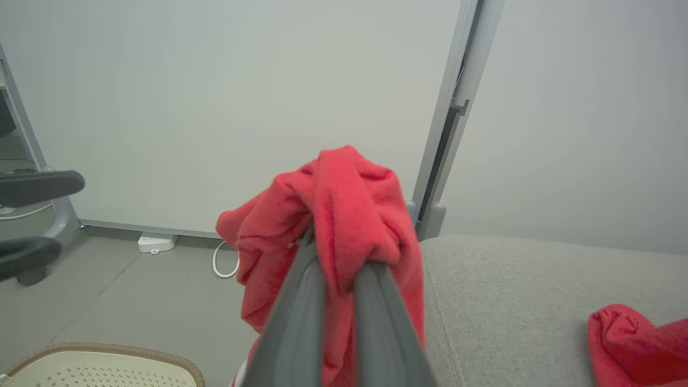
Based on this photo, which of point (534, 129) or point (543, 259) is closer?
point (543, 259)

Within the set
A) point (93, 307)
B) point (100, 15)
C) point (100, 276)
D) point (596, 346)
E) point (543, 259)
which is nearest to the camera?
point (596, 346)

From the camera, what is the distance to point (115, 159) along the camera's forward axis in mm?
644

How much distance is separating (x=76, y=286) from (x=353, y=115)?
2.672 ft

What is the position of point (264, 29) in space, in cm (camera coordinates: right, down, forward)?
(-15.1, -31.5, 50.3)

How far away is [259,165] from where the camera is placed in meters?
0.642

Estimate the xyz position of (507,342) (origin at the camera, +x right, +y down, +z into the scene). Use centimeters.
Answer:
(15.3, 14.0, 23.7)

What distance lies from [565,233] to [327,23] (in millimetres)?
818

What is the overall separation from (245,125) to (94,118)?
1.200 ft

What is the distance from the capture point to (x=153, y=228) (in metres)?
0.747

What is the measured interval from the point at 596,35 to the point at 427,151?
0.390 m

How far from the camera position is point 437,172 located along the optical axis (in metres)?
0.647

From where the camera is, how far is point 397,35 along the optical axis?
1.646ft

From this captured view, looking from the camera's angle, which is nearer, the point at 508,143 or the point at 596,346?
the point at 596,346

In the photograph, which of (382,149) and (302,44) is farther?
(382,149)

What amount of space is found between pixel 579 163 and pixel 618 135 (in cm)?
9.9

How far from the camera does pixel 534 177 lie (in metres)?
0.635

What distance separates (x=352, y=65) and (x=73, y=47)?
1.941ft

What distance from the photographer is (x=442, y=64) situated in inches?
20.64

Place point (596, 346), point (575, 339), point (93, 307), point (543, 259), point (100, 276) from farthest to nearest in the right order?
1. point (100, 276)
2. point (93, 307)
3. point (543, 259)
4. point (575, 339)
5. point (596, 346)

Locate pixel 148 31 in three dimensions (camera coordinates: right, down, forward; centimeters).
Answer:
(-38.7, -32.1, 50.6)

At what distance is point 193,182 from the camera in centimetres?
67.0

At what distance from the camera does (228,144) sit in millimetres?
618
